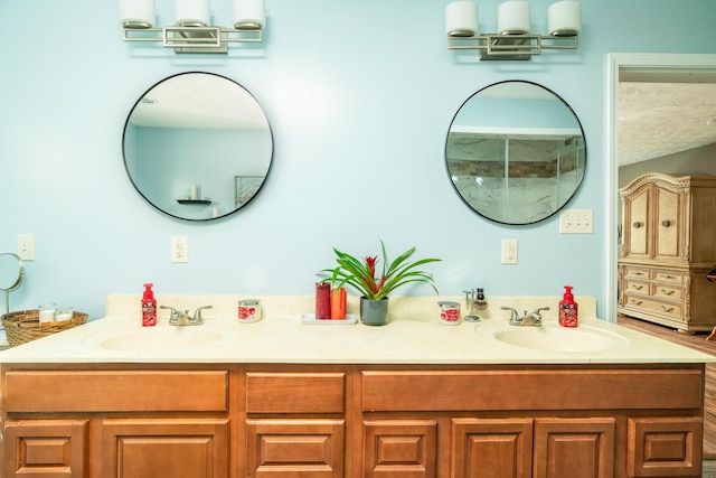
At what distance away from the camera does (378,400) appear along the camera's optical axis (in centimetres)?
124

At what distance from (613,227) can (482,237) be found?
0.58m

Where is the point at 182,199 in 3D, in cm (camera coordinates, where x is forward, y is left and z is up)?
(175, 76, 17)

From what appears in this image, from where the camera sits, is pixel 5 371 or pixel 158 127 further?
pixel 158 127

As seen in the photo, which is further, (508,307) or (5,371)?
(508,307)

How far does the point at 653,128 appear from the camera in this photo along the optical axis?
4.38 m

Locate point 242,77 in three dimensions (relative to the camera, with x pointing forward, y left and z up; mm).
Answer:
(1766, 510, 709)

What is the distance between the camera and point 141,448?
4.03 ft

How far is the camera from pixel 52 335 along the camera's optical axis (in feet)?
4.80

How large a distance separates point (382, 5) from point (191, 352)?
161cm

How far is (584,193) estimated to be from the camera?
1.80m

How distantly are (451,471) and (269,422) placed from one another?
584 mm

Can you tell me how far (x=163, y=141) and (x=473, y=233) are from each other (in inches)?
55.9

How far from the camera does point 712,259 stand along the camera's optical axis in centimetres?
427

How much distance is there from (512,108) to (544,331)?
976 mm

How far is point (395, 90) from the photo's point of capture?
178cm

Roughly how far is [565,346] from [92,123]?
2203 mm

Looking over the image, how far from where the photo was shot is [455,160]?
177 centimetres

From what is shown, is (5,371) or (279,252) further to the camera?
(279,252)

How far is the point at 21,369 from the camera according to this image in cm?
122

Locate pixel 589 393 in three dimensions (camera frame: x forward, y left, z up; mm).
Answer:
(1245, -717, -479)
